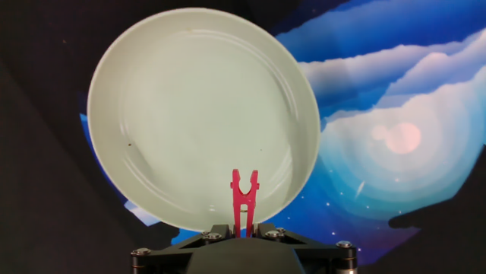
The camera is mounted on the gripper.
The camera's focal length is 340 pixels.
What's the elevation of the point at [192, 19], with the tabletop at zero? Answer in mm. The point at [192, 19] is 22 millimetres above the tabletop.
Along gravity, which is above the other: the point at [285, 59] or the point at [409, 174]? Of the point at [285, 59] and the point at [409, 174], the point at [285, 59] is higher.
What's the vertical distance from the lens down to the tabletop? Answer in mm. The camera is 295 millimetres above the tabletop.
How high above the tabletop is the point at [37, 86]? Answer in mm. The point at [37, 86] is 0 millimetres above the tabletop.
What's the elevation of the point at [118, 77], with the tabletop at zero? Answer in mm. Relative to the tabletop, the height of the point at [118, 77] is 17 millimetres.
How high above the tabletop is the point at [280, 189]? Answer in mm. Measured up from the tabletop, the point at [280, 189] is at 17 millimetres.
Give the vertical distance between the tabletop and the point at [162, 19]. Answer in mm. Relative to the tabletop, the height of the point at [162, 19] is 27 millimetres.
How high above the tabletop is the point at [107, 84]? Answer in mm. The point at [107, 84] is 21 millimetres above the tabletop.
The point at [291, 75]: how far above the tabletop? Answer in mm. The point at [291, 75] is 22 millimetres above the tabletop.
